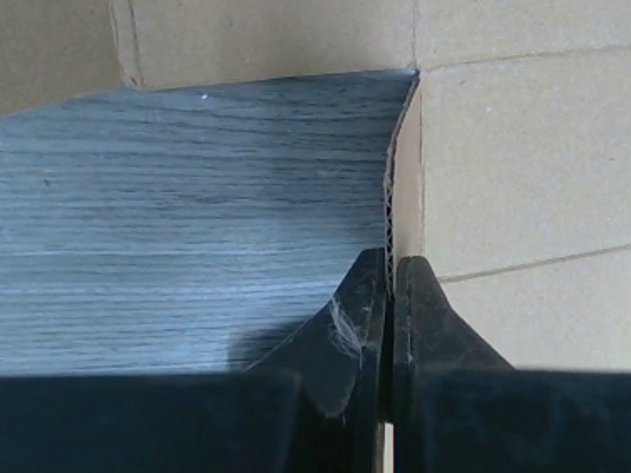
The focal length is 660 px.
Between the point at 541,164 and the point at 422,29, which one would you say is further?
the point at 541,164

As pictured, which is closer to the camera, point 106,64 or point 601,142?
point 106,64

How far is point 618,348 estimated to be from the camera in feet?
0.672

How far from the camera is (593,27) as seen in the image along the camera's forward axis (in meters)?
0.153

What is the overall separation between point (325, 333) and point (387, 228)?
0.074 meters

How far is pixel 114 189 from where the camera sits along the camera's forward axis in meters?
0.153

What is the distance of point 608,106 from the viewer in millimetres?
164

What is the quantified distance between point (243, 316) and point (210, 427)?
0.141 m

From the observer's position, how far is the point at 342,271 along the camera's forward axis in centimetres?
17.3

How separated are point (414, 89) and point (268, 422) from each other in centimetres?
12.7

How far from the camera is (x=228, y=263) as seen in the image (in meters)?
0.167

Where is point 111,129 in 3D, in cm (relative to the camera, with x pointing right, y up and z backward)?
(-4.4, 2.3, -14.6)

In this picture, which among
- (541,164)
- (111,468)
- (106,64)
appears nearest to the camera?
(111,468)

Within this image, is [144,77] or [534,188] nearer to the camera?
[144,77]

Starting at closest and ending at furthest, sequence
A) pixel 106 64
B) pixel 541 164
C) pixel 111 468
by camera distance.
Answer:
pixel 111 468 → pixel 106 64 → pixel 541 164

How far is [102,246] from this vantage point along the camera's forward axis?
0.159 m

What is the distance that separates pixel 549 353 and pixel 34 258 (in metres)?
0.147

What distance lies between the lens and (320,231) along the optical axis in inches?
6.56

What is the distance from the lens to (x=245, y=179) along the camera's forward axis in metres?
0.157

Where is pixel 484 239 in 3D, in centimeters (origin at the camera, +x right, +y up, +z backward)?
(4.6, -0.1, -17.6)

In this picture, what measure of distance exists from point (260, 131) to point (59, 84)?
42 mm

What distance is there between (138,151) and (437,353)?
89 mm

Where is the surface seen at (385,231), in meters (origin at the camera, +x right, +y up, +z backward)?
(0.018, 0.001, -0.169)
